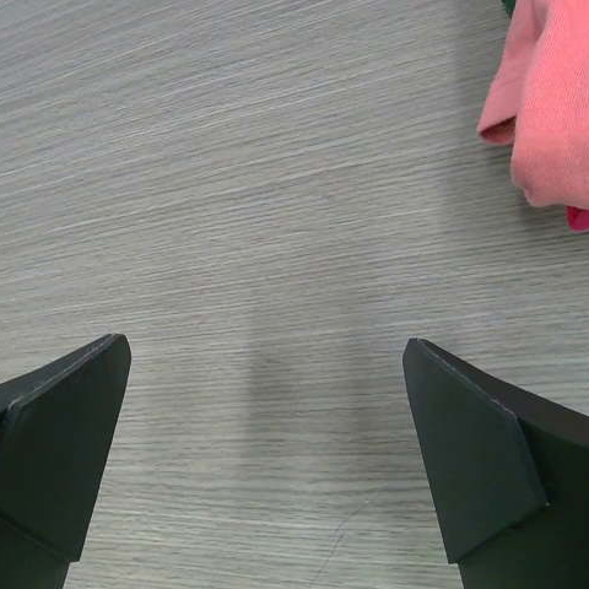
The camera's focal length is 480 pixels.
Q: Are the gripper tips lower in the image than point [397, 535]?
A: No.
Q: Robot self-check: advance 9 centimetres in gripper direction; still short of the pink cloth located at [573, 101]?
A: No
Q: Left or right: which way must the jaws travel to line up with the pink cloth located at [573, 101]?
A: Right for the pink cloth located at [573, 101].
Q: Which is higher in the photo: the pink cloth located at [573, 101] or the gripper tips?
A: The pink cloth located at [573, 101] is higher in the photo.
